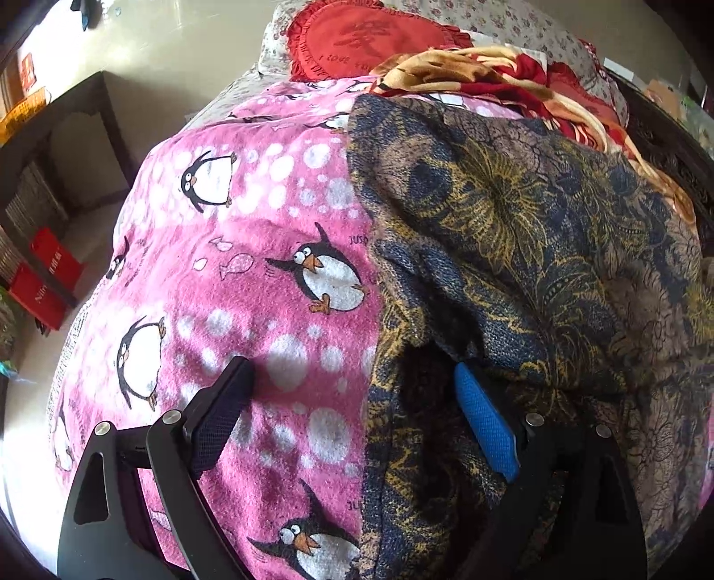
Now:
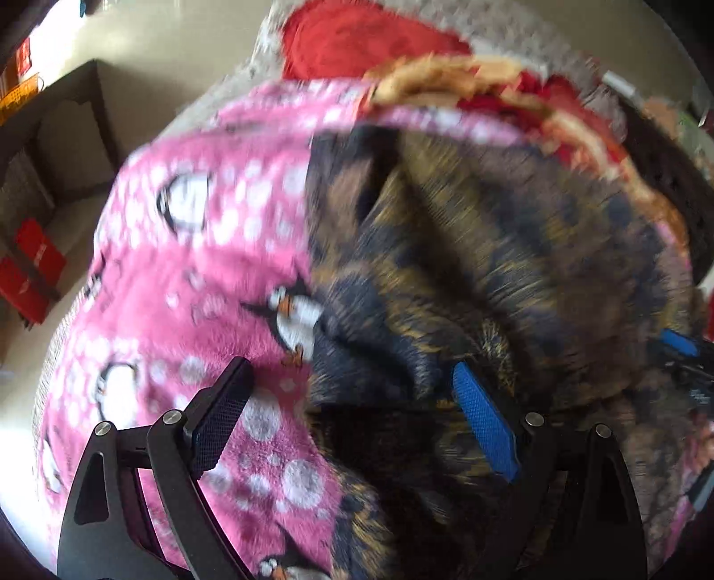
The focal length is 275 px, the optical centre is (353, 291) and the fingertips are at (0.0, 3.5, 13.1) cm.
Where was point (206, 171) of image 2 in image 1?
[230, 153]
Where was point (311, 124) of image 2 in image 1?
[324, 112]
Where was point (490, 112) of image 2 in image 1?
[491, 98]
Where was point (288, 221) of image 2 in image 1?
[311, 190]
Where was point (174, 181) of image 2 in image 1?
[198, 163]
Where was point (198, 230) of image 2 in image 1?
[223, 204]
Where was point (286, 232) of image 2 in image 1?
[309, 200]
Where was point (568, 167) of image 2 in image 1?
[572, 139]
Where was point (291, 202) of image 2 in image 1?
[313, 174]
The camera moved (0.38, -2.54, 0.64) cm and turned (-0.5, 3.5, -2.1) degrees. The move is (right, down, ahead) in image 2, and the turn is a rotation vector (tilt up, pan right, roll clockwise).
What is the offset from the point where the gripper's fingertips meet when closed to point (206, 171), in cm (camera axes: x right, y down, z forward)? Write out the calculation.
Match in image 1: (230, 153)
Lens distortion: too large to triangulate
Depth by eye ≈ 16.4 cm
Right of the camera ≈ -10.5 cm
Down from the camera ≈ -8.6 cm
Offset = (right, down, depth) - fingertips = (-10.5, -8.6, 16.4) - (0.0, 3.5, 13.1) = (-10.5, -12.1, 3.3) cm
Between the fingers? no
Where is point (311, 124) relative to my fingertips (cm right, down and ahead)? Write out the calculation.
Match in image 1: (324, 112)
Lens distortion: too large to triangulate
Depth by eye ≈ 23.5 cm
Right of the camera ≈ -4.1 cm
Down from the camera ≈ -16.6 cm
Offset = (right, down, depth) - fingertips = (-4.1, -16.6, 23.5) - (0.0, 3.5, 13.1) = (-4.1, -20.1, 10.4) cm
Between the fingers? no
